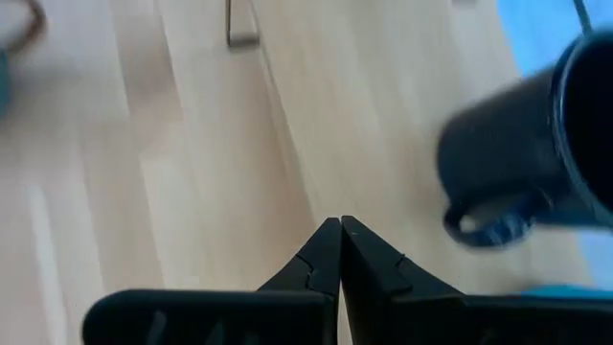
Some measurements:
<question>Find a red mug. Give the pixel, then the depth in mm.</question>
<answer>no red mug visible</answer>
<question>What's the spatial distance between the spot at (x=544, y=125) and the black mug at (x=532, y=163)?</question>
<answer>19 mm</answer>
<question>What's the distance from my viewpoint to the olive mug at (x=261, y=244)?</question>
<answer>olive mug not found</answer>
